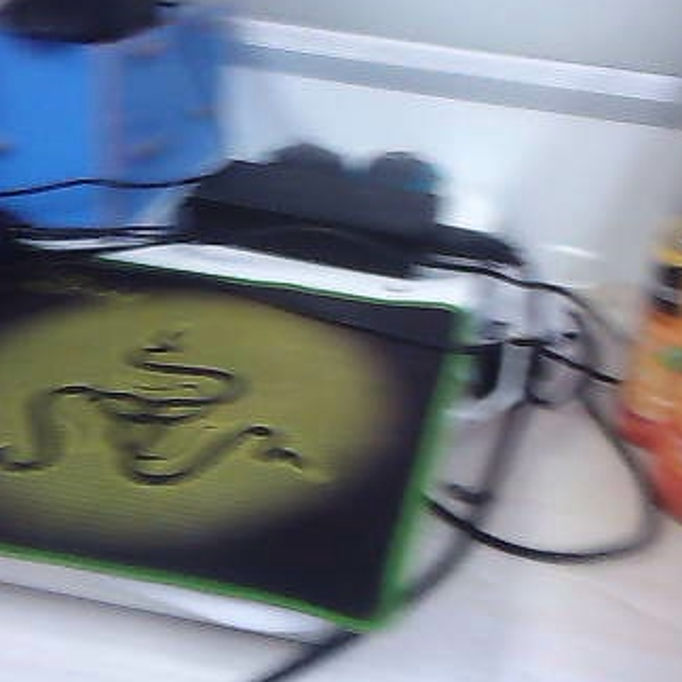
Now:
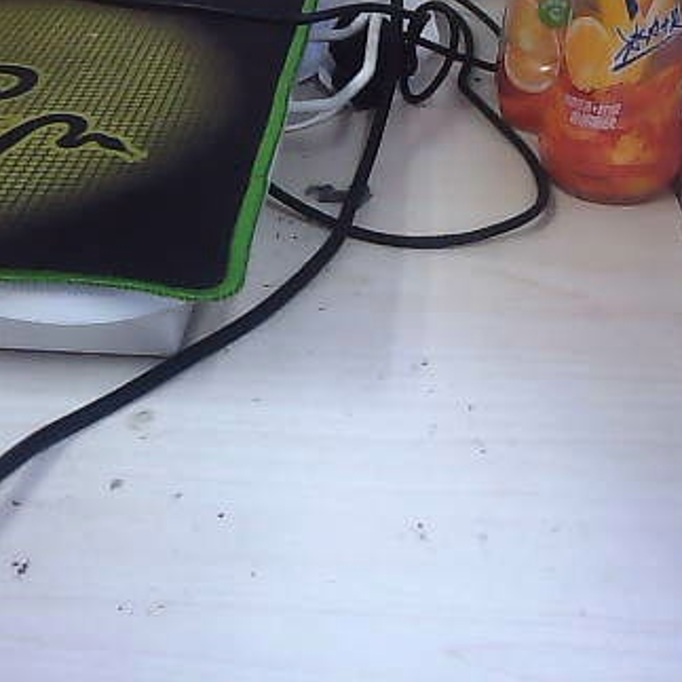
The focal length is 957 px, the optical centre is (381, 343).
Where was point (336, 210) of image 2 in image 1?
[465, 512]
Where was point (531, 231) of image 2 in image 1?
[636, 554]
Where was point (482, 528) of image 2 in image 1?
out of view
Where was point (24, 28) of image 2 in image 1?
[232, 333]
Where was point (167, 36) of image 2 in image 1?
[345, 355]
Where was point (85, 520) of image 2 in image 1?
out of view
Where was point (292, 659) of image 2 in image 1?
out of view
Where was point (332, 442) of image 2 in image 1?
out of view
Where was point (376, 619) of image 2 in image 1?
out of view
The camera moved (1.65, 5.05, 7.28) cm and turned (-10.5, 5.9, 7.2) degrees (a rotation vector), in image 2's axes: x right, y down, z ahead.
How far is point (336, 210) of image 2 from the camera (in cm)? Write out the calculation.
Same point in image 1: (465, 512)
Lens distortion: small
With the camera's turn undone = (465, 512) rotated by (10.5, -5.9, -7.2) degrees = (375, 329)
Shift in y = 329 - 210 = 119 px
Pixels from centre = 329 - 343 = -14 px
Depth = (focal length * move down - pixels from centre * move ahead) / shift = (957 * 5.05 - (-14) * 7.28) / 119 = (4832.85 - (-101.92)) / 119 = 4934.77 / 119 = 41.5 cm
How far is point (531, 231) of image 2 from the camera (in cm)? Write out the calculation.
Same point in image 1: (636, 554)
Lens distortion: small
With the camera's turn undone = (636, 554) rotated by (10.5, -5.9, -7.2) degrees = (541, 347)
Shift in y = 347 - 231 = 116 px
Pixels from centre = 347 - 343 = 4 px
Depth = (focal length * move down - pixels from centre * move ahead) / shift = (957 * 5.05 - 4 * 7.28) / 116 = (4832.85 - 29.12) / 116 = 4803.73 / 116 = 41.4 cm
